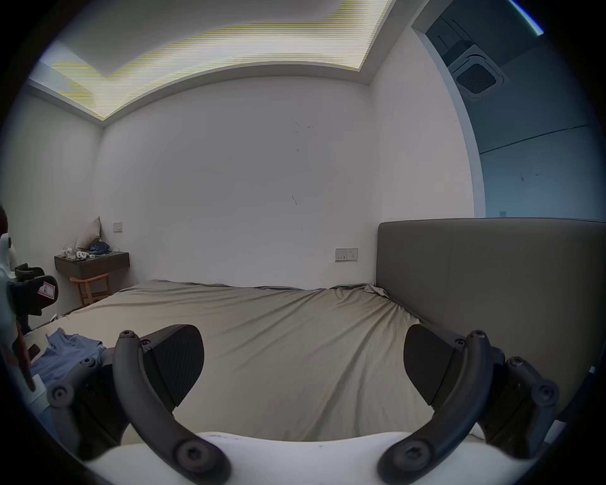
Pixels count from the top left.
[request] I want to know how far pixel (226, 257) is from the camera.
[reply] 126.5 centimeters
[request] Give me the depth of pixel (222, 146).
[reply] 118.9 centimeters
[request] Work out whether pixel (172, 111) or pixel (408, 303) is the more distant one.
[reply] pixel (172, 111)
